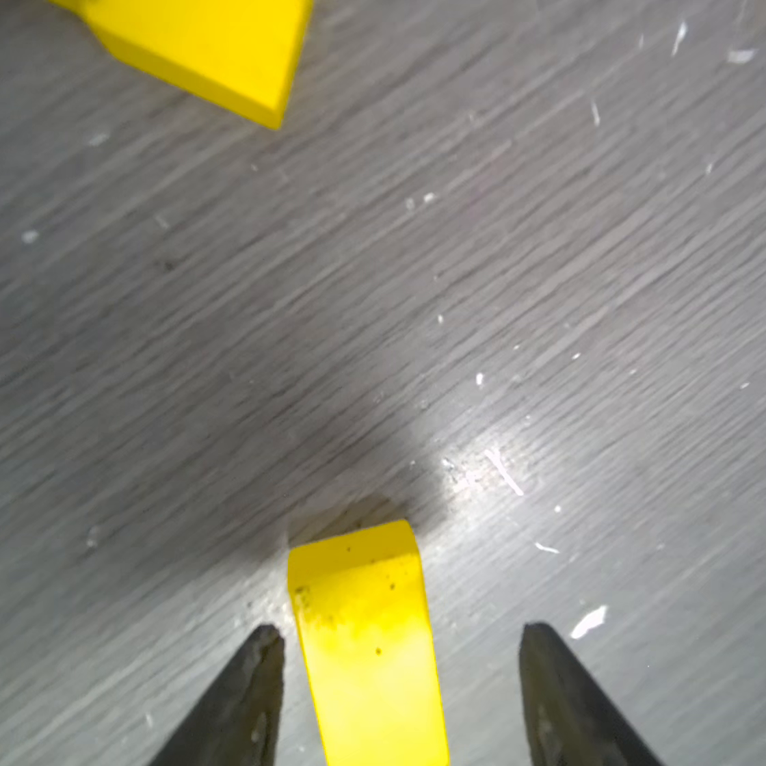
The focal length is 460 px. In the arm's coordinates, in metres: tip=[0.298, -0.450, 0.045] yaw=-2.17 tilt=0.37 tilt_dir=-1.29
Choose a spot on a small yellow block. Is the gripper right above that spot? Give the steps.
Small yellow block: at (369, 661)
Where the gripper would land: (385, 627)
Offset right in the image ≈ -0.004 m
Offset up in the image ≈ -0.009 m
Image right, in the arm's axes = (cos(yaw), sin(yaw)) = (cos(-2.17), sin(-2.17)) = (-0.564, -0.826)
Image up, in the arm's axes = (-sin(yaw), cos(yaw)) = (0.826, -0.564)
Move = offset right × image right + offset up × image up = -0.004 × (-0.564, -0.826) + (-0.009) × (0.826, -0.564) = (-0.005, 0.008) m
Target = tip + move = (0.298, -0.450) + (-0.005, 0.008) = (0.293, -0.442) m
Length of the move = √((-0.005)² + 0.008²) = 0.009 m
Lined up (within 0.02 m)? 0.009 < 0.02, so yes
